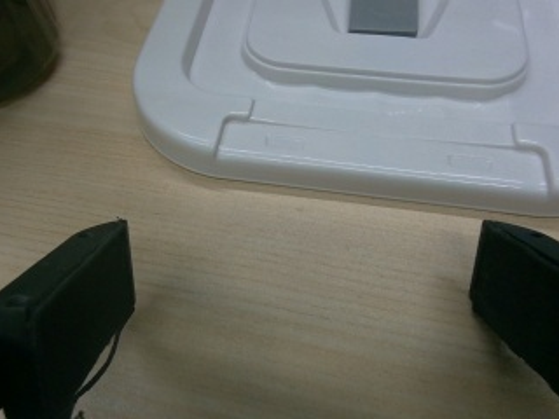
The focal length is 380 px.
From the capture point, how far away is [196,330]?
0.324 feet

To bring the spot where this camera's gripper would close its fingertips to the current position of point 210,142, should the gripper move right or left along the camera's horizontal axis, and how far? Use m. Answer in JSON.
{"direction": "left", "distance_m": 0.027}

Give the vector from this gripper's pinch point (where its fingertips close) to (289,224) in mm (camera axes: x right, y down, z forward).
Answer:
(-3, -2, 1)

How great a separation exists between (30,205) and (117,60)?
0.069m

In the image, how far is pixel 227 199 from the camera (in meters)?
0.118

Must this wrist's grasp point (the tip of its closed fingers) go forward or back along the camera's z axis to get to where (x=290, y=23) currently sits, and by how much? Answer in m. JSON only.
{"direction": "forward", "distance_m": 0.029}

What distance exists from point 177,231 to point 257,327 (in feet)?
0.124

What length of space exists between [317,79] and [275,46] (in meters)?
0.020

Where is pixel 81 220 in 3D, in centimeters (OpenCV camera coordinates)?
(-6.2, 0.4, 11.6)

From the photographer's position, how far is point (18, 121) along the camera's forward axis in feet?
0.450

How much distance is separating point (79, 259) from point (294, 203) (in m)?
0.066

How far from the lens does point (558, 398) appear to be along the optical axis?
0.293ft

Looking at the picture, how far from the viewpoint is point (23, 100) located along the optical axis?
0.466ft

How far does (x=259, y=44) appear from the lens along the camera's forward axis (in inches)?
5.36

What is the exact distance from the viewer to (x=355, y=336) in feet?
0.319

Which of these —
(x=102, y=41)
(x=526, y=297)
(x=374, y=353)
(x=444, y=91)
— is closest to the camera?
(x=526, y=297)

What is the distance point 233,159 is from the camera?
0.377 feet

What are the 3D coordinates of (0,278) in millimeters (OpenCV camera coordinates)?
(-81, 20, 107)

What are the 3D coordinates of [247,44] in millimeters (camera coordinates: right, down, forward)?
(-12, -60, 137)

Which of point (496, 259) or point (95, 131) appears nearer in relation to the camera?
point (496, 259)

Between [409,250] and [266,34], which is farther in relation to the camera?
[266,34]

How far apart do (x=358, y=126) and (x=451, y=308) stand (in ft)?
0.194

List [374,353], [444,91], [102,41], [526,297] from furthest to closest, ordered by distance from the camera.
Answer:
[102,41] → [444,91] → [374,353] → [526,297]

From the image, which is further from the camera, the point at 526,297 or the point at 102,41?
the point at 102,41

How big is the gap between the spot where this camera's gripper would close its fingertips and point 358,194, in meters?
0.022

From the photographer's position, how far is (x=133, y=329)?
0.099 m

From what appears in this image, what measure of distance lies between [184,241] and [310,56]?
7.6 centimetres
